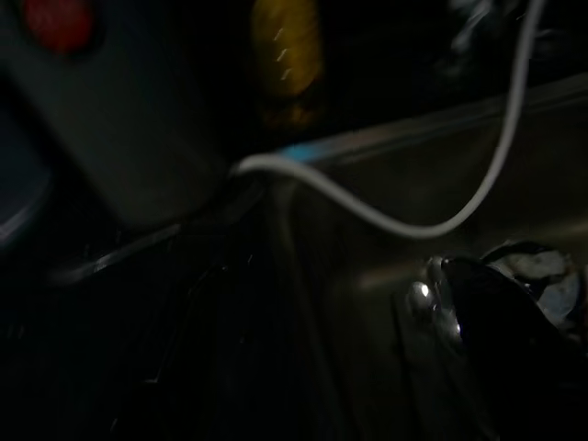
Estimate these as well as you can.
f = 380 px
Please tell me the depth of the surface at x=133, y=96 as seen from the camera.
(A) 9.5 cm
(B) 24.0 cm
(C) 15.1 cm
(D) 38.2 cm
(B) 24.0 cm

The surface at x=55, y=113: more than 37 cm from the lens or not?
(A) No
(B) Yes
(A) No

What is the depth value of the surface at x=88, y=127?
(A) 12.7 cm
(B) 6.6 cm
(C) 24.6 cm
(C) 24.6 cm

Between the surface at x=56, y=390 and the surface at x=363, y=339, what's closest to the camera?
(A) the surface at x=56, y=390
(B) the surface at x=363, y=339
(A) the surface at x=56, y=390

